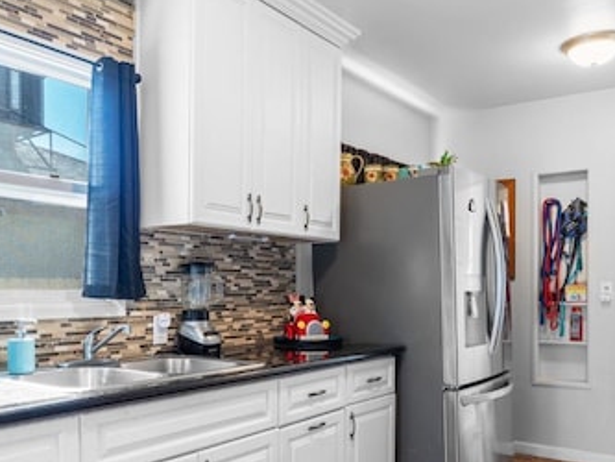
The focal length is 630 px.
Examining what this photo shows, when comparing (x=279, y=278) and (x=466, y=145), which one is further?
(x=466, y=145)

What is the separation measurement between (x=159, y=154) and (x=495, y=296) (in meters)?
1.94

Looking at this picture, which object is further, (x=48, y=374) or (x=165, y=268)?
(x=165, y=268)

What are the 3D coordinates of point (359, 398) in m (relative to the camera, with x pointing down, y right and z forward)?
(0.76, 0.23, 2.81)

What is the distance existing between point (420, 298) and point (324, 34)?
1409 millimetres

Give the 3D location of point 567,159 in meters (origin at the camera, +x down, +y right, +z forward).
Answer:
(-0.50, 1.85, 4.60)

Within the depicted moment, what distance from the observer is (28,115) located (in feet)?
7.81

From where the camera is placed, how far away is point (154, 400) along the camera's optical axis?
1.79m

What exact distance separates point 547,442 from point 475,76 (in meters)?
2.60

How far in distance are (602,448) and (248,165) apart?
3.24m

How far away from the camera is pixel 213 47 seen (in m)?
2.61

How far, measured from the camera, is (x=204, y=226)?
2.55 metres

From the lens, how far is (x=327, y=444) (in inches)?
101

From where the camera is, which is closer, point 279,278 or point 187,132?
point 187,132

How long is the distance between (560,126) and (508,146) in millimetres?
380

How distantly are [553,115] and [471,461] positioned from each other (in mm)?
2700

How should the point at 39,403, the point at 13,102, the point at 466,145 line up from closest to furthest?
the point at 39,403, the point at 13,102, the point at 466,145

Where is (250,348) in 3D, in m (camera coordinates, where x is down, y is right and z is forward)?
(0.58, -0.28, 3.06)

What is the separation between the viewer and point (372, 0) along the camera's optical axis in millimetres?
3198

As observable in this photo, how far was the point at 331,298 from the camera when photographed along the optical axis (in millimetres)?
3449

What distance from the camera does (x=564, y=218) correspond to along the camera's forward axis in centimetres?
462

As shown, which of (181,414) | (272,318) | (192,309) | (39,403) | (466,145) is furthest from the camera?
(466,145)

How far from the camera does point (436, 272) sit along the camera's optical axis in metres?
3.08
